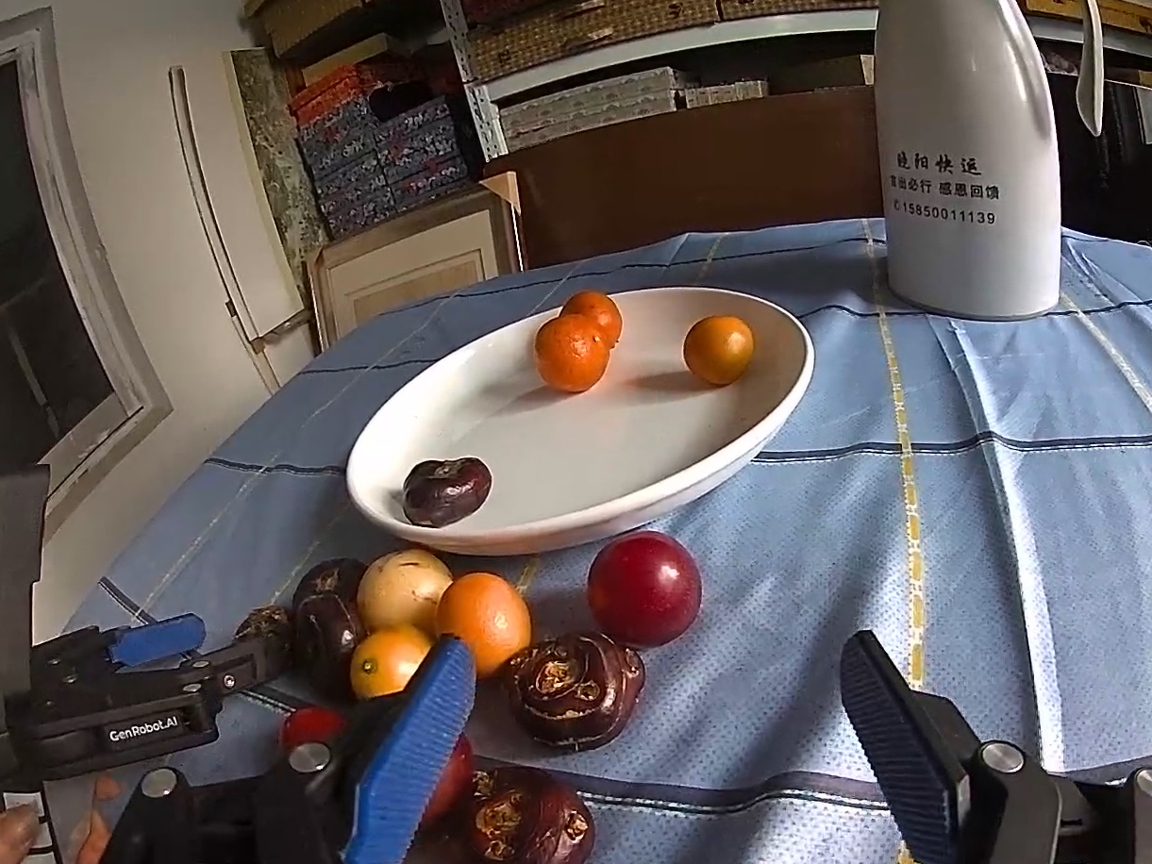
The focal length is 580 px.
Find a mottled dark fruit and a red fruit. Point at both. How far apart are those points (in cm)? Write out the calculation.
Mottled dark fruit: pixel (574, 690), depth ≈ 16.7 cm
Red fruit: pixel (642, 579), depth ≈ 18.5 cm
Difference in the image plane ≈ 3.8 cm
Depth difference = 18.5 − 16.7 = 1.8 cm
Total distance = √(difference in the image plane² + depth difference²) = √(3.8² + 1.8²) = 4.2 cm
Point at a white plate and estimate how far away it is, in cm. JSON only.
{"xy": [590, 464], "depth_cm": 29.1}
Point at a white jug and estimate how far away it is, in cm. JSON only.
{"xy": [967, 145], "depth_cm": 28.2}
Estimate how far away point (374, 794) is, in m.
0.067
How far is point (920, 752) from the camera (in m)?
0.075
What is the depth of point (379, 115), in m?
1.165
